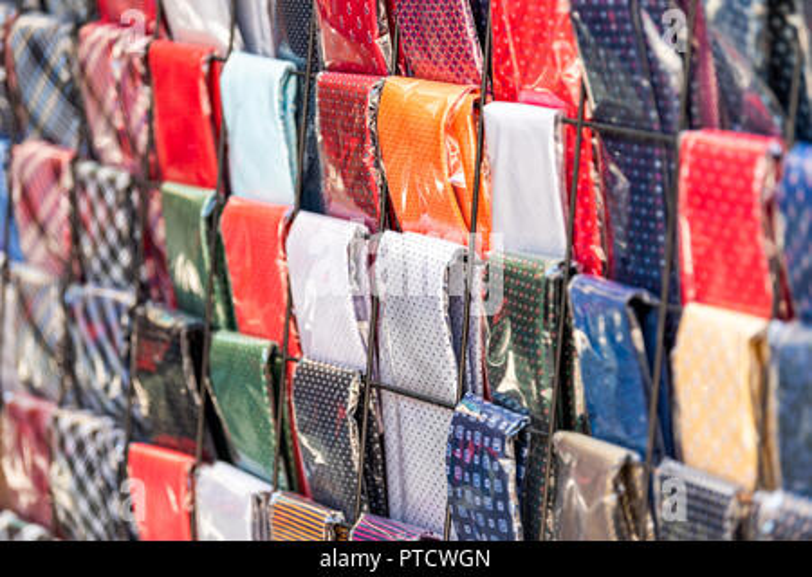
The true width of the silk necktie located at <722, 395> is 9 centimetres.
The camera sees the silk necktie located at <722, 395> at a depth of 179 centimetres.
